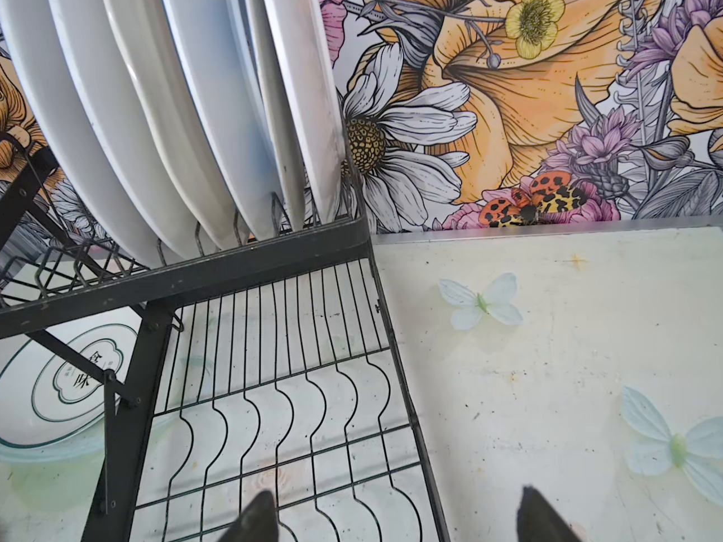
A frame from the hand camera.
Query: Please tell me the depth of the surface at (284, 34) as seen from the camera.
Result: about 17.6 cm
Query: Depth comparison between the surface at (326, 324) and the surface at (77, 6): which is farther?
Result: the surface at (326, 324)
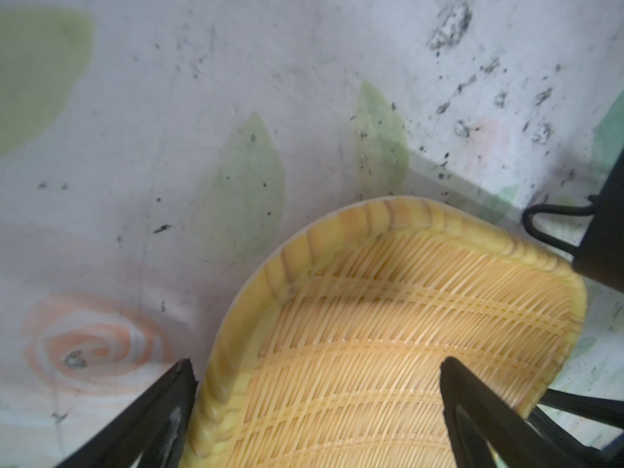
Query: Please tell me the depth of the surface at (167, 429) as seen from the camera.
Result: about 8.3 cm
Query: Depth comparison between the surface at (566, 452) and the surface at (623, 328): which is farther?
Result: the surface at (623, 328)
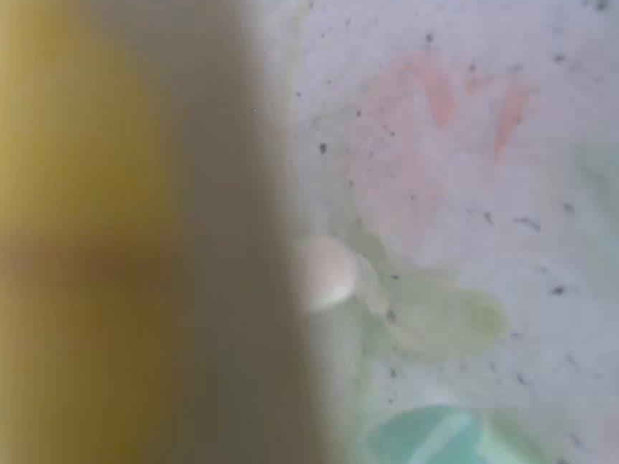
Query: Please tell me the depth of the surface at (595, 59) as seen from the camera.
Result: about 9.7 cm
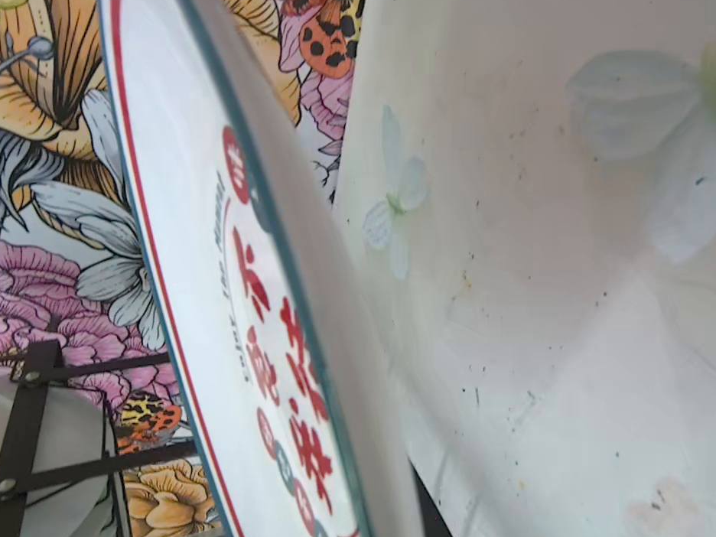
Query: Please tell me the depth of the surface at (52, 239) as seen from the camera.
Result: about 49.2 cm
